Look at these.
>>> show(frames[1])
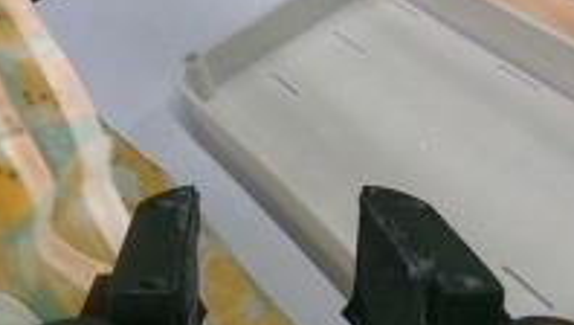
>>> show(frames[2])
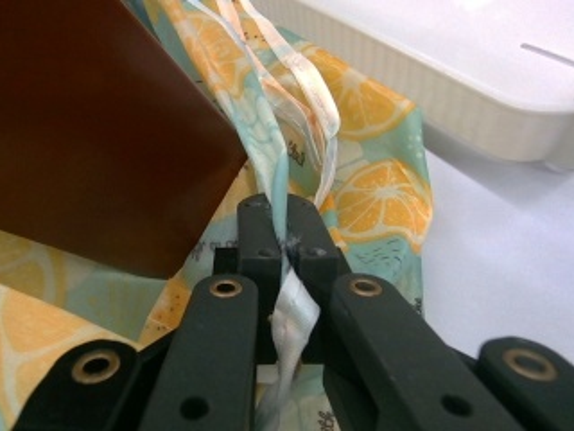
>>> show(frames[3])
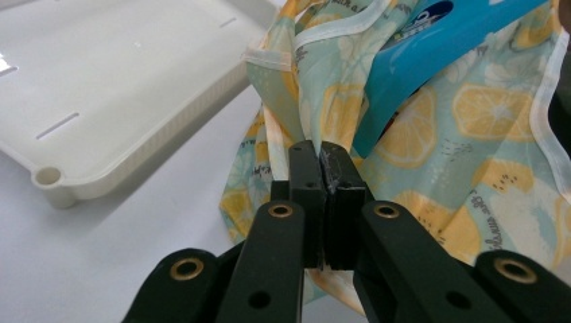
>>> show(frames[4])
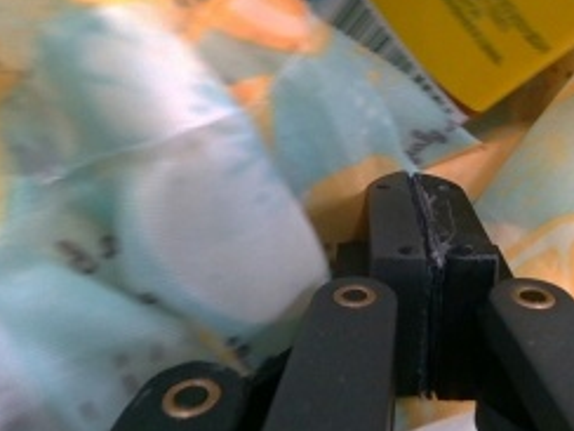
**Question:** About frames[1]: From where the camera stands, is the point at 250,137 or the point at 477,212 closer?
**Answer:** the point at 477,212

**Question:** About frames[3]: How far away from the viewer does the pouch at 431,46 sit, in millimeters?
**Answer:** 134 millimeters

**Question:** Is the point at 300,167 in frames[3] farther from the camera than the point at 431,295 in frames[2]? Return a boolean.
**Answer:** false

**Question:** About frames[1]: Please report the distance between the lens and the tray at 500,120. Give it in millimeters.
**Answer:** 431 millimeters

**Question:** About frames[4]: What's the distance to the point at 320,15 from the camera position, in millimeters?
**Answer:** 109 millimeters

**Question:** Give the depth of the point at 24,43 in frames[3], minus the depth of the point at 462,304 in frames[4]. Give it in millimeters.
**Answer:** 180 millimeters

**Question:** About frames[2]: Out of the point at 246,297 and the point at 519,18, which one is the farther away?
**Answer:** the point at 519,18

